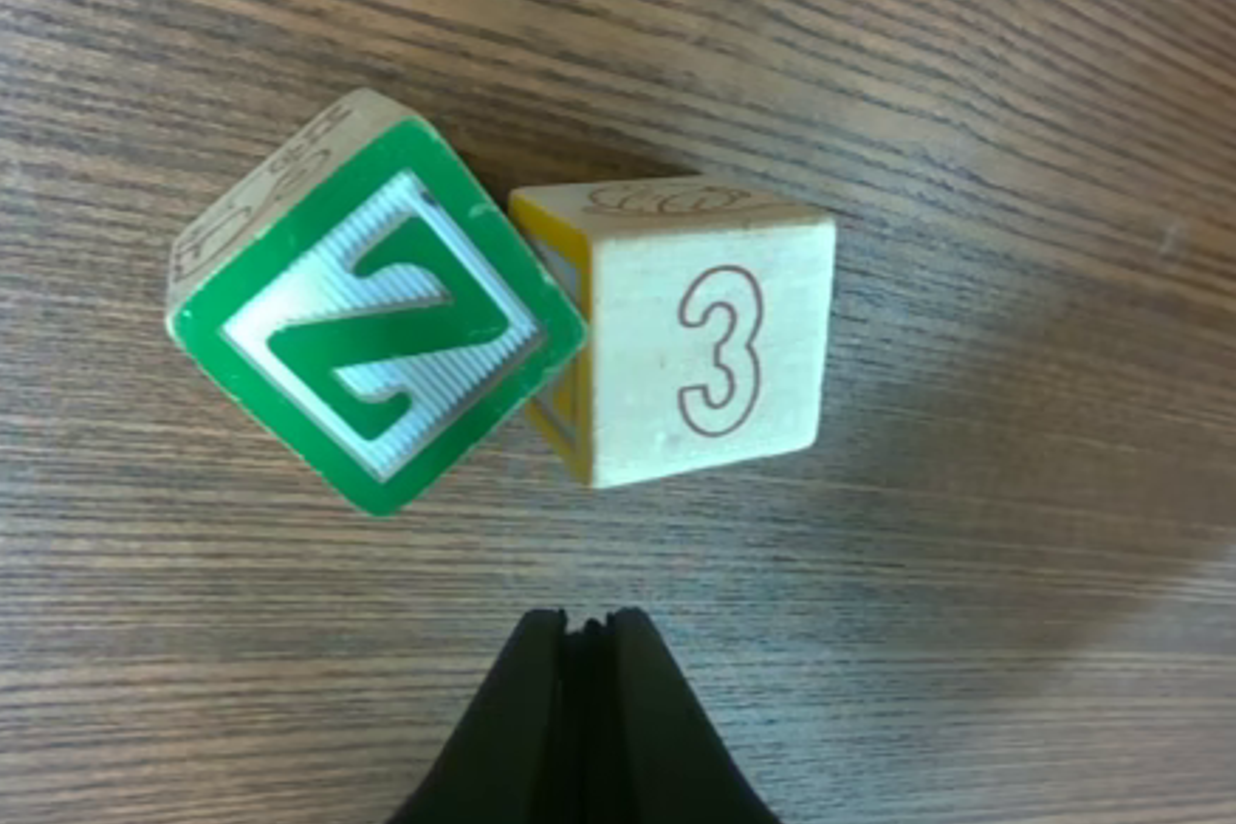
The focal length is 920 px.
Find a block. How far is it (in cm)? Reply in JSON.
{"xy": [371, 311], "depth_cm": 8.6}
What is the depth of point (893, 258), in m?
0.146
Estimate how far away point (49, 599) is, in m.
0.114
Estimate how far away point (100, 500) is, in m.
0.112
